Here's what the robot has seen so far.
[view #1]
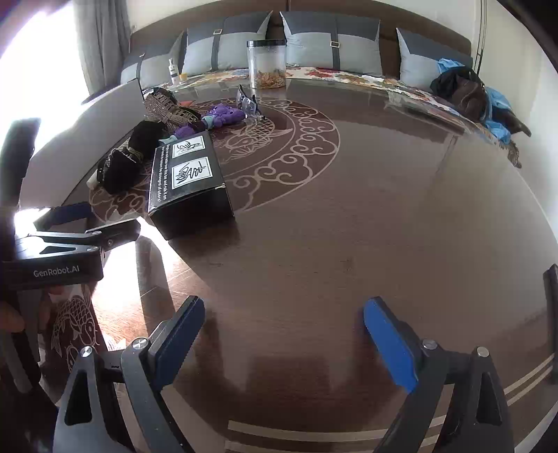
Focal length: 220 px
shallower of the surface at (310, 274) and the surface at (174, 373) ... The surface at (174, 373).
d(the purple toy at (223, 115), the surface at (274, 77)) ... 223mm.
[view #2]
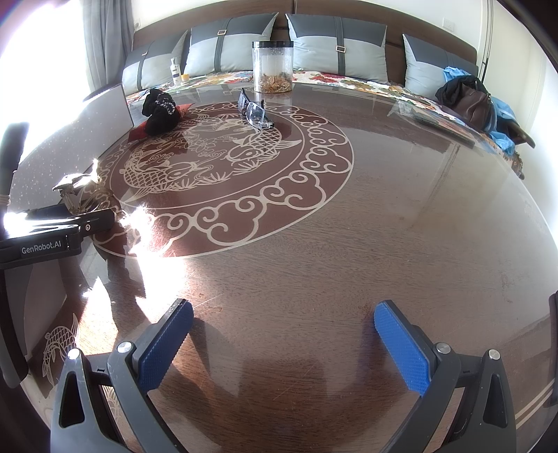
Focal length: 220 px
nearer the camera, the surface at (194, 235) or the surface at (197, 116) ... The surface at (194, 235).
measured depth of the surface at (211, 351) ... 98mm.
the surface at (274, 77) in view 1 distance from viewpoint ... 363mm.
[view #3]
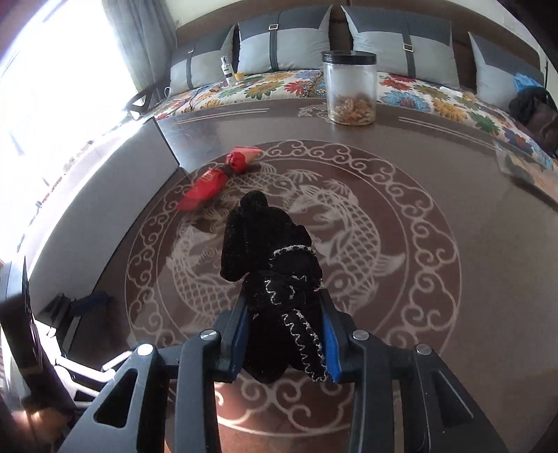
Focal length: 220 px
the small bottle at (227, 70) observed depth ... 777mm.
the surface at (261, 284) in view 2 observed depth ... 122mm.
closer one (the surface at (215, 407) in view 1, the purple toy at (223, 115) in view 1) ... The surface at (215, 407) in view 1.
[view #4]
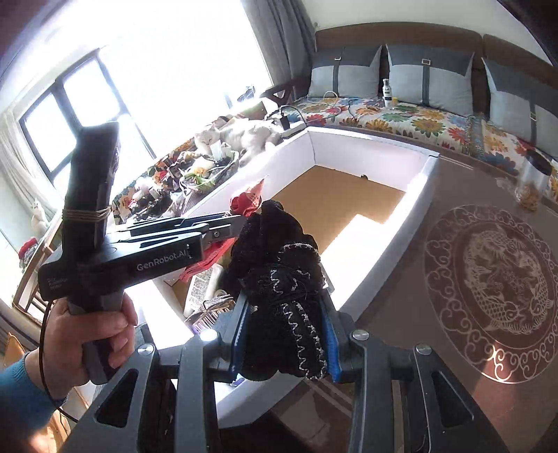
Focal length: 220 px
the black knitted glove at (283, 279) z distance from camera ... 106mm.
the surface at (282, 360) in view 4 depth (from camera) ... 98mm.
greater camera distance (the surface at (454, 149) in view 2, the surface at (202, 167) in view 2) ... The surface at (454, 149) in view 2.
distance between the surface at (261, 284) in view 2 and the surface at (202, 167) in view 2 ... 137mm.
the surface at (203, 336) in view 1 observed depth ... 107mm.
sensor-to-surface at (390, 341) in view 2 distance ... 84mm.
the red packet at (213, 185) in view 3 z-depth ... 233mm.
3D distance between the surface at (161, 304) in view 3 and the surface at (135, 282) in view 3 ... 55mm.
